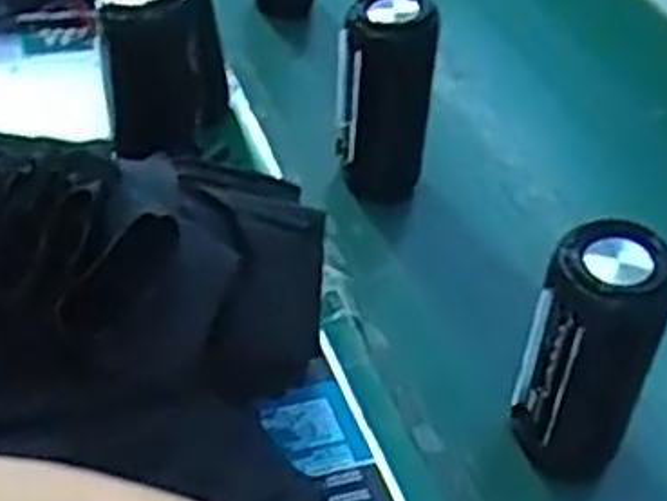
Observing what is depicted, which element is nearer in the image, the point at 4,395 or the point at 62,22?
the point at 4,395

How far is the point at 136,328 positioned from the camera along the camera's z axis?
45.6cm

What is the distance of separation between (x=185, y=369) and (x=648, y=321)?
22.1 cm

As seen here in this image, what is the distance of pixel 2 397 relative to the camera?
1.494 ft

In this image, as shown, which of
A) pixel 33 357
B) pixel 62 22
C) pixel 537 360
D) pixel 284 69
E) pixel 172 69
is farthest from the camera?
pixel 284 69

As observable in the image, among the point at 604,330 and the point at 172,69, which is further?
the point at 172,69

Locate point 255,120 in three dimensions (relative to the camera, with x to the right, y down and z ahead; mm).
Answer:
(-60, -100, 812)

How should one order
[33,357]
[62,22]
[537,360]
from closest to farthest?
[33,357]
[537,360]
[62,22]

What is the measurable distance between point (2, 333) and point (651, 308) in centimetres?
29.6

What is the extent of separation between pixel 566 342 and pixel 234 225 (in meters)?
0.180

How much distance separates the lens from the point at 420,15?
26.69 inches

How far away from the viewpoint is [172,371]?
478 mm

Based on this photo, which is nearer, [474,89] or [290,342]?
[290,342]

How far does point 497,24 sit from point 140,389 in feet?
2.092

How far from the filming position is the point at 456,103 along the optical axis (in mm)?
844

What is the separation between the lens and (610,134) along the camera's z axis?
0.879m

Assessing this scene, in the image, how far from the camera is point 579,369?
527 mm

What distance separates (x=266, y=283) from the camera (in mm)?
477

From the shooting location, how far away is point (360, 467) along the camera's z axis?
557mm

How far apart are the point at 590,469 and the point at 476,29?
0.527 meters

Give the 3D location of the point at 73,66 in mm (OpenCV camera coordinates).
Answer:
(-207, -147, 841)

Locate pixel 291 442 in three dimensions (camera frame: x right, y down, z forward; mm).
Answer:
(-22, 104, 573)

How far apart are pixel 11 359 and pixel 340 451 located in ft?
0.640
